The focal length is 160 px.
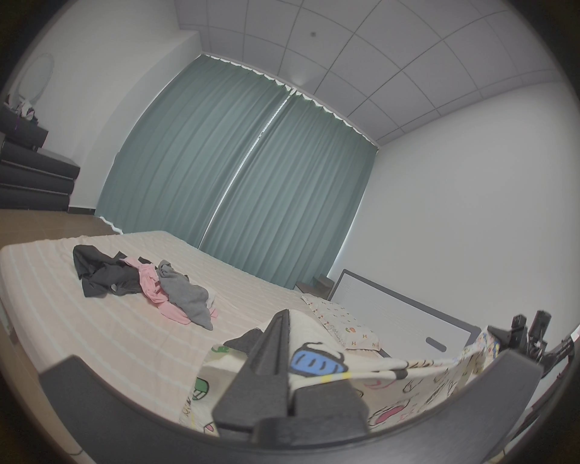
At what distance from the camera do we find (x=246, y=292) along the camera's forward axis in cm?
103.6

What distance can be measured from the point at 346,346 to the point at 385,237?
109.4 cm

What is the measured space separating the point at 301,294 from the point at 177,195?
1773mm

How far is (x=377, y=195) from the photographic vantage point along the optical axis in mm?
1807

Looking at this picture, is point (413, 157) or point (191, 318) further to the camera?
point (413, 157)

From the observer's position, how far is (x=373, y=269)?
1.379 m

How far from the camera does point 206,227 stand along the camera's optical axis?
5.348 feet

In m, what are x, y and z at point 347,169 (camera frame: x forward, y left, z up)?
(2.055, -0.833, 0.887)

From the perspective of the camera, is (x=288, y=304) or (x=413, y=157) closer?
(x=288, y=304)

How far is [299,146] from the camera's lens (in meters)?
1.859

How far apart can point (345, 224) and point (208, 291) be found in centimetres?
185.1

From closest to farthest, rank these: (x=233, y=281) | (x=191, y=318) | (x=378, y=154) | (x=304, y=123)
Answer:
(x=191, y=318)
(x=233, y=281)
(x=304, y=123)
(x=378, y=154)

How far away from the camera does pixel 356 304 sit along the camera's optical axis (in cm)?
132.3

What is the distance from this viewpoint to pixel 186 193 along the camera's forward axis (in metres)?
1.556

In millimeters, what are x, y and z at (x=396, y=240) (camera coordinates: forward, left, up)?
(1282, -998, -76)

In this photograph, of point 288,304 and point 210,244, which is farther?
point 210,244

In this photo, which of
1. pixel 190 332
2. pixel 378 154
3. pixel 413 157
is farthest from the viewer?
pixel 378 154

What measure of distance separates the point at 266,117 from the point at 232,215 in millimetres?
1329

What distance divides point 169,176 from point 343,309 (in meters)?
2.352

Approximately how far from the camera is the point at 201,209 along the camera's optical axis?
5.256 feet

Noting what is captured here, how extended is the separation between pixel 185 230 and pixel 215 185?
24.58 inches

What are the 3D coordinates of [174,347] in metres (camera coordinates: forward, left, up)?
(0.342, 0.351, -0.354)

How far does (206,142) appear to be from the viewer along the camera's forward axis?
157.2cm
